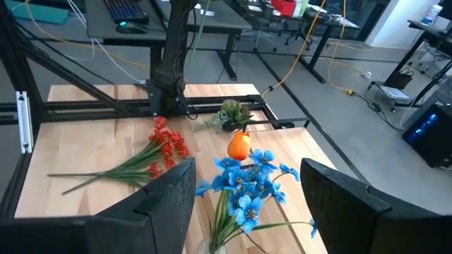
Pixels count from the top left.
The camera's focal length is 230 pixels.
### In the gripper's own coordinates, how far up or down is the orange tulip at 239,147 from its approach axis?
0.086 meters down

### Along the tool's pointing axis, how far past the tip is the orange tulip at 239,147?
About 0.198 meters

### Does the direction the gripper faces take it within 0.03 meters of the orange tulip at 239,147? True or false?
False

